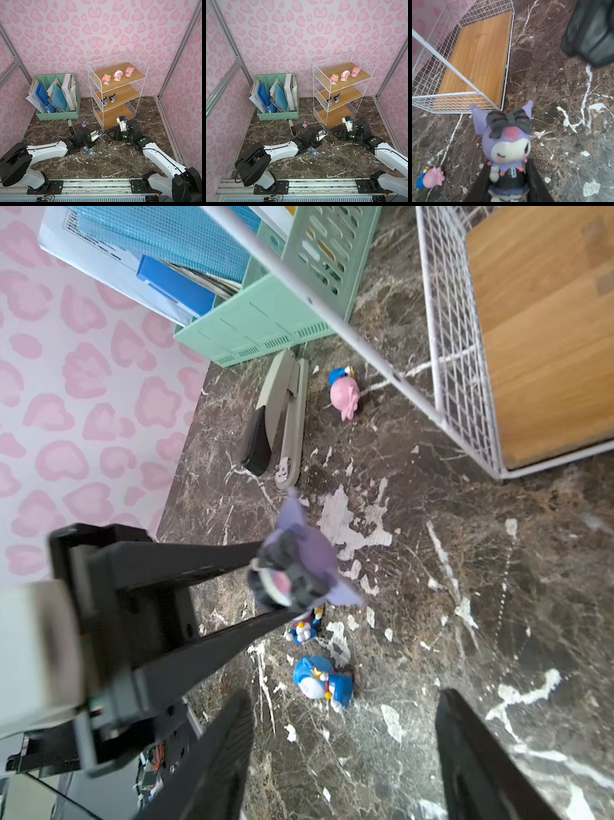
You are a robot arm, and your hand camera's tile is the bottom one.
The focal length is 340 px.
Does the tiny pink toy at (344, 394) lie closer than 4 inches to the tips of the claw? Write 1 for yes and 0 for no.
0
